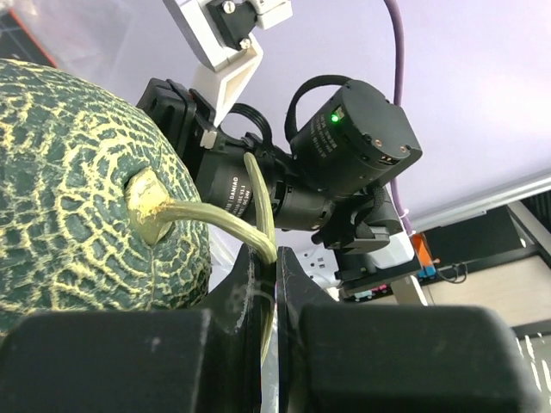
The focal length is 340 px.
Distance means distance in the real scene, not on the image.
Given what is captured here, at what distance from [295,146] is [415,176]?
579mm

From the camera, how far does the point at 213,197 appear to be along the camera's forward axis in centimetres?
20.1

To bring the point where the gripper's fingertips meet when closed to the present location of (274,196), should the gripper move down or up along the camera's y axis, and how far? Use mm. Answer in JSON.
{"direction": "up", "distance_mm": 26}

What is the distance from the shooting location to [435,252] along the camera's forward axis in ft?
2.92

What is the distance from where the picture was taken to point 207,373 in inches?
1.50

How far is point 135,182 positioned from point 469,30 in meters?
0.65

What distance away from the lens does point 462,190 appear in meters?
0.73

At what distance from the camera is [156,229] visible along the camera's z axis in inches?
3.76

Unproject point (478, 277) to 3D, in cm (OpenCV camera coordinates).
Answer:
(226.8, 77.7, 376.1)

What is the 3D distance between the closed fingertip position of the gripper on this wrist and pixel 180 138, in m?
0.08

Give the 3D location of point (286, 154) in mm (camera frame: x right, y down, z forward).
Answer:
(7, -37, 233)

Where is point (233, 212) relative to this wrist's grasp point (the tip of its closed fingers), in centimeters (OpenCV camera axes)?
(-2.3, -1.5, 6.5)

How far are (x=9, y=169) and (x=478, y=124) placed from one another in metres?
0.74

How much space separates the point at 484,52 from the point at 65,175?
0.69 meters

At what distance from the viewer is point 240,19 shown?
167mm

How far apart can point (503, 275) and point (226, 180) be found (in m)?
4.38

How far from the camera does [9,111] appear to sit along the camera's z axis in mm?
73

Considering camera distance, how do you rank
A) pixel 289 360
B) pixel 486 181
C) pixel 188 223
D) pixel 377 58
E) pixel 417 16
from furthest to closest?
1. pixel 486 181
2. pixel 377 58
3. pixel 417 16
4. pixel 188 223
5. pixel 289 360

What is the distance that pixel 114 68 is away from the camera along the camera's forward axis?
652mm

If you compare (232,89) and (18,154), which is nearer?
(18,154)

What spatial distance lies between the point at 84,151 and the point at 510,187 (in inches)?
32.31

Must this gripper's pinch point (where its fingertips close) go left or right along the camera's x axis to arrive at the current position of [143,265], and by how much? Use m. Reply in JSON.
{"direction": "left", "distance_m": 0.033}

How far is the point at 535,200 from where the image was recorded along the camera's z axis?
3585 millimetres

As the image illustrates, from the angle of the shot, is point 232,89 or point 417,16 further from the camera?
point 417,16

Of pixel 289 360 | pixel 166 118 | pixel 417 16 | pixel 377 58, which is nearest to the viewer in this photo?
pixel 289 360

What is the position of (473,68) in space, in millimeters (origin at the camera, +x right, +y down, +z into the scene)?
(347, -246, 586)
